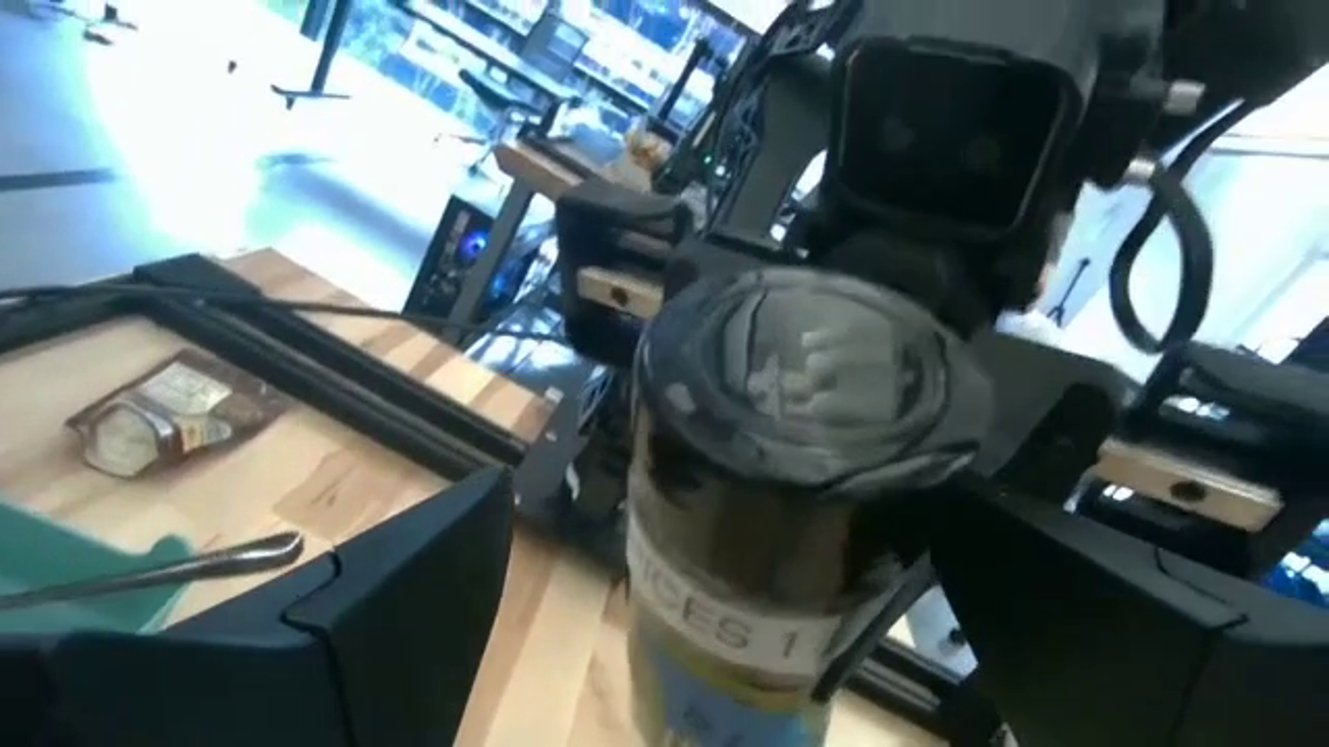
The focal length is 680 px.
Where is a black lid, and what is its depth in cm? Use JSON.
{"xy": [810, 380], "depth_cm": 8.4}
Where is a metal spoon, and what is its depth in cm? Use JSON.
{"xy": [270, 552], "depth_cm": 28.4}
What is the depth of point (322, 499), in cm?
43.4
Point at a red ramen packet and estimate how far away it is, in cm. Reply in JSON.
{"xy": [196, 405], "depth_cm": 44.0}
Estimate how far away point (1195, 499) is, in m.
0.140
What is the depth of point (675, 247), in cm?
16.4
